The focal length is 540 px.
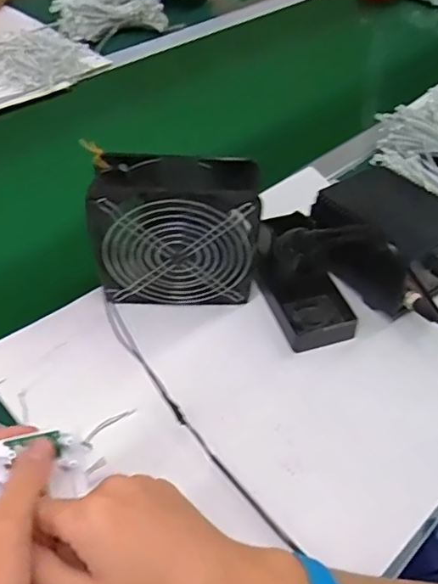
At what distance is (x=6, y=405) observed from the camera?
482mm

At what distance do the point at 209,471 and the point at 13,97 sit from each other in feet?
2.13

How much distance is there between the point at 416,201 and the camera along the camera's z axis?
569mm

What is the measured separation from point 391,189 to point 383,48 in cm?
78.3

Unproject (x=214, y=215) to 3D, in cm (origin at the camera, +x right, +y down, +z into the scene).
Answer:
(-0.4, -6.7, 48.0)

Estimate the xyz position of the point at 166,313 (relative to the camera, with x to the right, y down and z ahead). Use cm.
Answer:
(-5.6, 2.4, 58.5)

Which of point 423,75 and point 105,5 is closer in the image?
point 105,5

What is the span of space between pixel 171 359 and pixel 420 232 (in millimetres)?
293

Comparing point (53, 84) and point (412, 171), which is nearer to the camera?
point (412, 171)

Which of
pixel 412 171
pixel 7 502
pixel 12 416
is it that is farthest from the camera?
pixel 412 171

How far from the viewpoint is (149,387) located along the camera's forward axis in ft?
1.50

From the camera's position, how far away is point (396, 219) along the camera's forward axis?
56.2 centimetres

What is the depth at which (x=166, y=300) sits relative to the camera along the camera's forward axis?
561 millimetres

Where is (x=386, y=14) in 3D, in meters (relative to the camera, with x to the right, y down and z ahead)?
(0.360, -0.592, 1.170)

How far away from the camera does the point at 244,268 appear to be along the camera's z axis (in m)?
0.53

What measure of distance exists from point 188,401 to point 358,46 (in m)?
1.02

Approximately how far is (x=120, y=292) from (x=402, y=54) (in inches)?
38.10

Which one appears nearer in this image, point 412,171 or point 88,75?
point 412,171

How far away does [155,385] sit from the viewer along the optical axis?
0.46 m

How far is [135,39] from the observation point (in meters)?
1.01

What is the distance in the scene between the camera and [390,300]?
0.54m

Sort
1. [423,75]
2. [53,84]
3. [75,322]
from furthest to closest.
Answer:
[423,75] → [53,84] → [75,322]

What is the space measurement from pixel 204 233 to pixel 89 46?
0.61 meters
